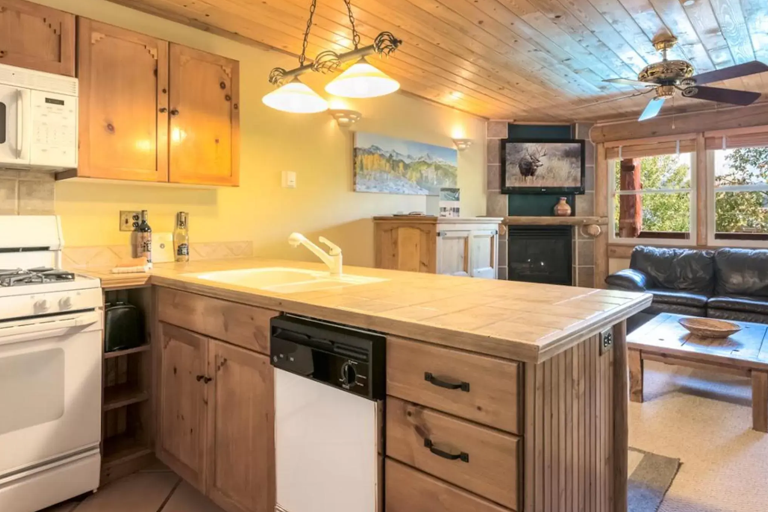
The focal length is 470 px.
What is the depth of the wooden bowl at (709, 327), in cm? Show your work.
Opposite edges: (678, 321), (741, 328)
True span: about 40.5 cm
Span in the image = sqrt((741 - 678)^2 + (328 - 321)^2) = 63 px
Distance = focal length * true span / span in the image = 470 * 40.5 / 63 = 302.1 cm
